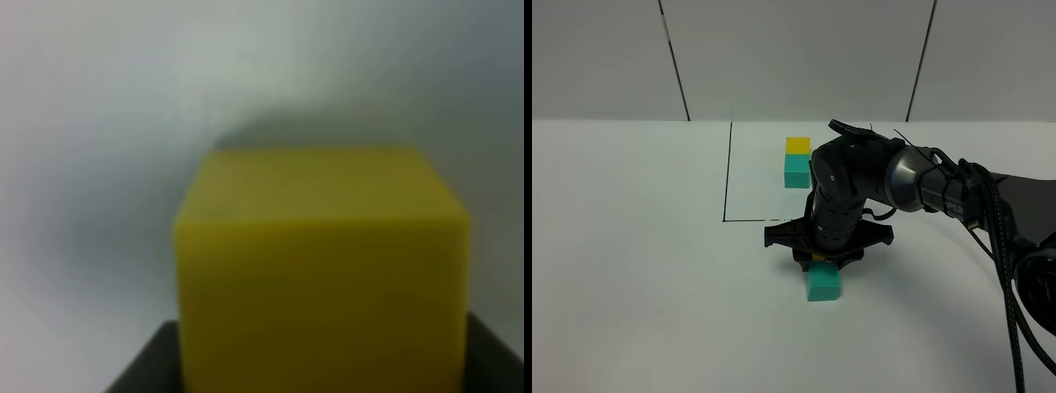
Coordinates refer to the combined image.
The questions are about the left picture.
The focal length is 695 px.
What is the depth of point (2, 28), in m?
0.145
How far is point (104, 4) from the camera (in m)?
0.142
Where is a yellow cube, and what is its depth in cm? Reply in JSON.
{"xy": [321, 289], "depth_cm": 10.2}
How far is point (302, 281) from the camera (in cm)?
10.1
